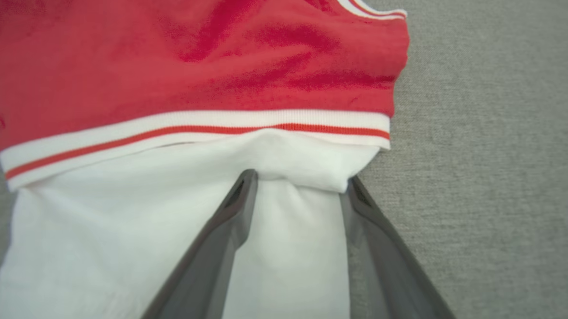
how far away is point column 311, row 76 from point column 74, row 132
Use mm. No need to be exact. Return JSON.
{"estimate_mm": 109}
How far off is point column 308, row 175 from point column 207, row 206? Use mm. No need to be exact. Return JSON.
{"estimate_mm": 43}
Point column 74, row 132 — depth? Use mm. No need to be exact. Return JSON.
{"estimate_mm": 103}
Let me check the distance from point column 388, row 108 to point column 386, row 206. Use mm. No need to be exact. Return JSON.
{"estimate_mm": 46}
